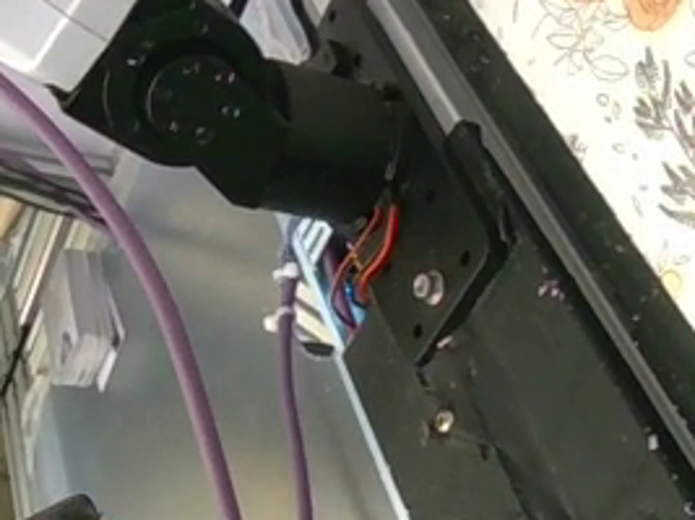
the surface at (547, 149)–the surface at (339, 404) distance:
6.4 inches
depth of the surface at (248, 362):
23.9 inches
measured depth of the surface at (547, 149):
16.7 inches
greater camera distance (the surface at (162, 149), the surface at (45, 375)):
The surface at (45, 375)
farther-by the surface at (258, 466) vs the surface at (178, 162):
5.6 inches
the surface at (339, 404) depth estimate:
20.4 inches
